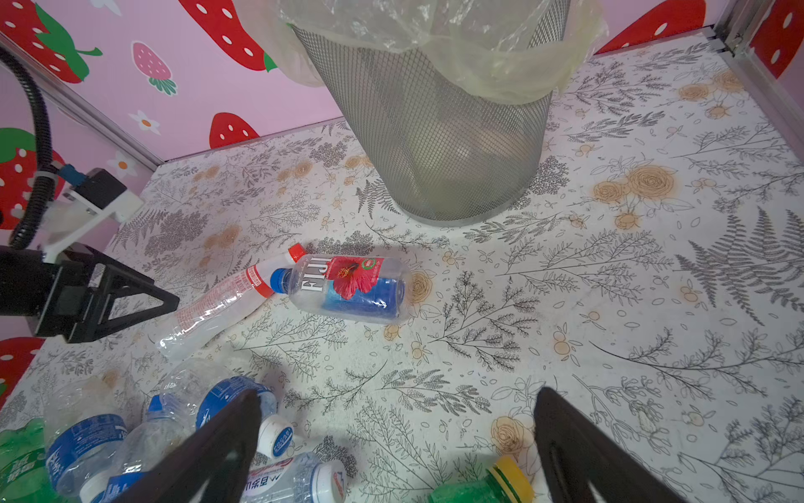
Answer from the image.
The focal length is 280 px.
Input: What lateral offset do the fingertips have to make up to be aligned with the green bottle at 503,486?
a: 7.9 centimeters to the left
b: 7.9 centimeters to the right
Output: b
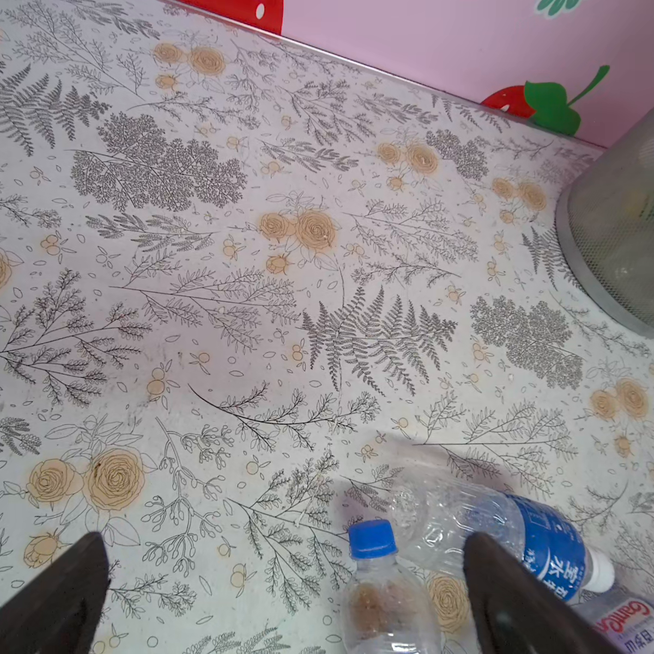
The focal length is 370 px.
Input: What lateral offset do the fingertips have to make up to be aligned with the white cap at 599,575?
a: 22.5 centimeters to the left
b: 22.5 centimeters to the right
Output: b
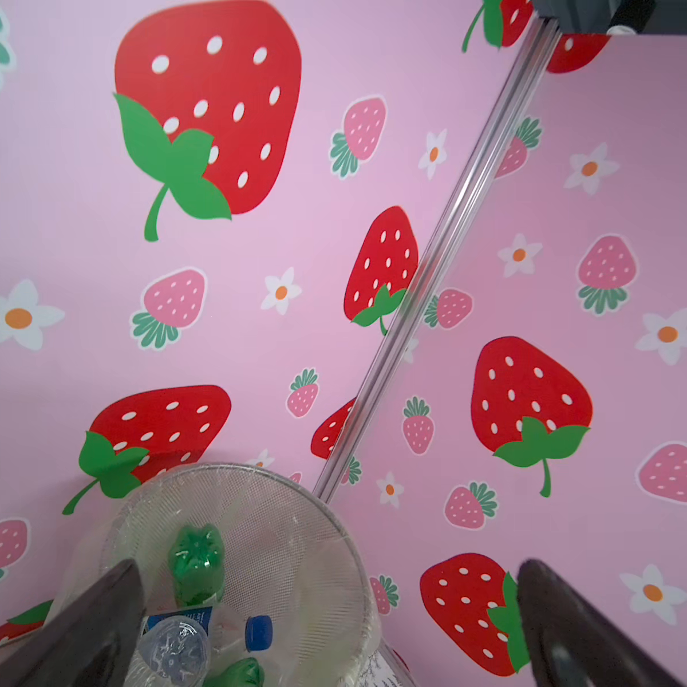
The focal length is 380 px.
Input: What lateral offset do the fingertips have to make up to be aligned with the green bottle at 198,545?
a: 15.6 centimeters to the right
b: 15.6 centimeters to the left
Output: b
